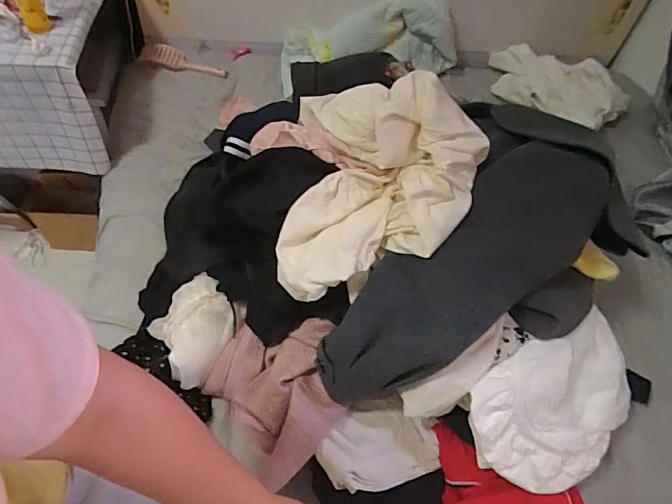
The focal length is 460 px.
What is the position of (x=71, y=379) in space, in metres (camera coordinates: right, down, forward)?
(-0.162, 0.078, 0.282)

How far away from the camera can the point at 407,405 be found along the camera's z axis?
64.9 cm

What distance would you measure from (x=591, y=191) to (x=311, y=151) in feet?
1.32

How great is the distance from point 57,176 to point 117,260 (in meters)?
0.52

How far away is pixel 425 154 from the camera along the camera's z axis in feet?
2.24

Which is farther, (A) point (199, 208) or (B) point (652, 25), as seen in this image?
(B) point (652, 25)

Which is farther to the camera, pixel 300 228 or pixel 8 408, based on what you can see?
pixel 300 228

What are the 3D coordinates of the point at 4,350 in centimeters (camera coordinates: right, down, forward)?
(-16.6, 4.9, 23.1)

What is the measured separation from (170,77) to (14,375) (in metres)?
1.12

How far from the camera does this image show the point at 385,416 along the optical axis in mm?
723

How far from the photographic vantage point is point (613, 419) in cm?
70.1

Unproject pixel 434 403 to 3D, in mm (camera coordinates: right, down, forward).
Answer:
(136, 210, 636)

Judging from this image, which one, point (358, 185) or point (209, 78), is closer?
point (358, 185)

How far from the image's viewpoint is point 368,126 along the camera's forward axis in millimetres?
661

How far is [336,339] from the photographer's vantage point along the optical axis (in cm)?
62.3

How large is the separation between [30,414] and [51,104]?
860 millimetres

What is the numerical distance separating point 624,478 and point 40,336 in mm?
895

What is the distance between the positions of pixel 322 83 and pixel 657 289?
0.86m

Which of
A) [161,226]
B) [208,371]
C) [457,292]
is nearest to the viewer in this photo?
[457,292]

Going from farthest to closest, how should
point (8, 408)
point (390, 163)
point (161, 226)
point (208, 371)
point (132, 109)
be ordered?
point (132, 109), point (161, 226), point (208, 371), point (390, 163), point (8, 408)

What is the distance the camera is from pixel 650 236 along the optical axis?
3.544 feet

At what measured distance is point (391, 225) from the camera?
65.0 centimetres

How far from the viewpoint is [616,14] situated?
4.367 ft
